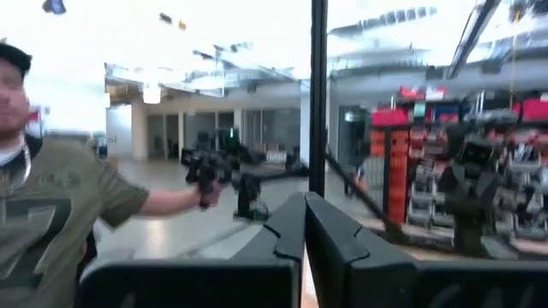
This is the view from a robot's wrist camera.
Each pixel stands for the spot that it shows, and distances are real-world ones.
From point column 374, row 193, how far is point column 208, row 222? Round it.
7 ft
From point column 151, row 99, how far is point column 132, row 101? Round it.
1 ft
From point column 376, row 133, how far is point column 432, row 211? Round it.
3 ft
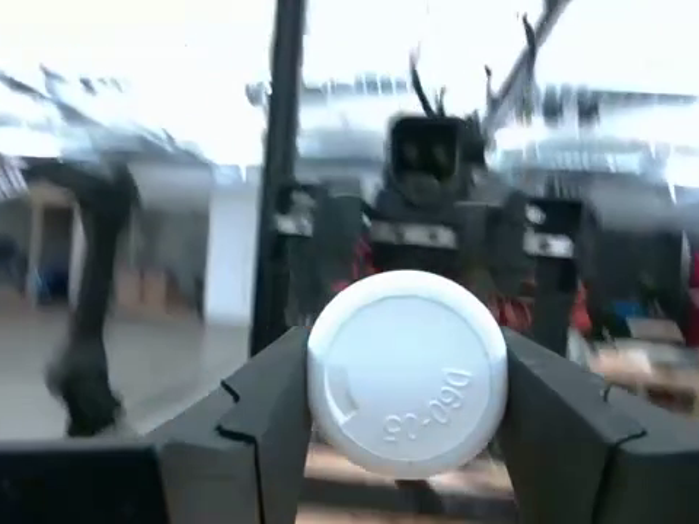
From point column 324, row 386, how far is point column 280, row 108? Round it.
2 ft
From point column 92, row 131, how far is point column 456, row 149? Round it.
16 ft
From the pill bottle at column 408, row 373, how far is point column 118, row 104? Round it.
15 ft
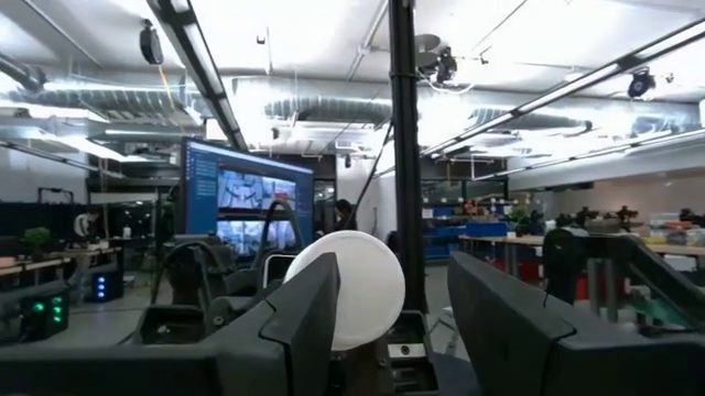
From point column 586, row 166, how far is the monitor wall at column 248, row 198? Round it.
18 ft
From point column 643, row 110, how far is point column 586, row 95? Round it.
3 ft
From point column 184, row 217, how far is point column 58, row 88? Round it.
12 ft
